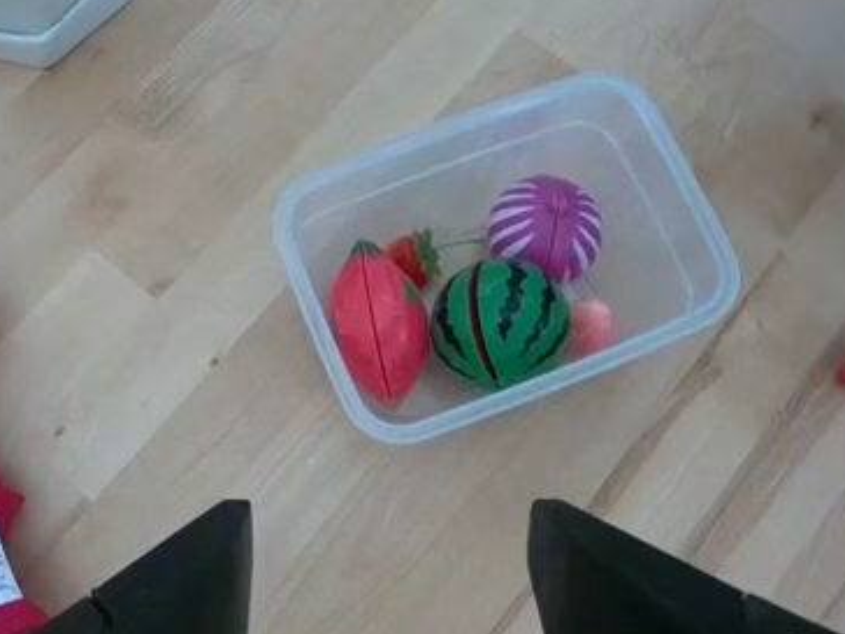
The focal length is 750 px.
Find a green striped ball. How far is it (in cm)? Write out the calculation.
Location: (497, 323)
Endpoints: (432, 323), (567, 323)
Size in pixels = 567 − 432 = 135 px
True size ≈ 5.9 cm
Distance from the camera = focal length × true size / size in pixels = 750 × 5.9 / 135 = 32.8 cm
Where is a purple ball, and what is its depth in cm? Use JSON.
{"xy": [544, 224], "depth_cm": 35.2}
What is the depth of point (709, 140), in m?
0.410
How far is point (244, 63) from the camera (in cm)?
41.9
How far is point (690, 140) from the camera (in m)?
0.409
